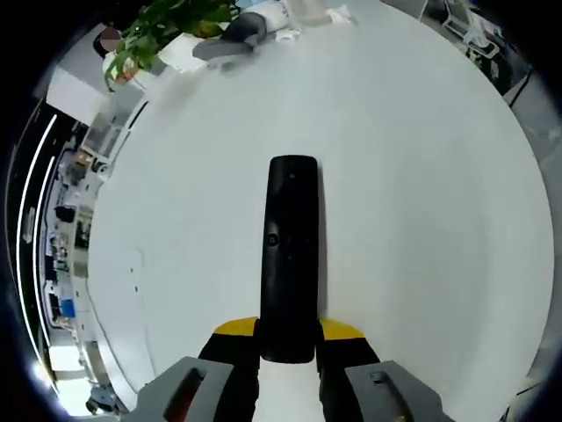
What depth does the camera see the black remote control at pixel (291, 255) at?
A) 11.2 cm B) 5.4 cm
A
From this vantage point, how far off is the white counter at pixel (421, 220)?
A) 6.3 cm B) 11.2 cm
B
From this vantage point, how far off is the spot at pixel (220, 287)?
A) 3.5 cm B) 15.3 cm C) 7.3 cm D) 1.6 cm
B
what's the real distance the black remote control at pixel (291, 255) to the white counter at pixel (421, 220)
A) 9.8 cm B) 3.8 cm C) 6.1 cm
A
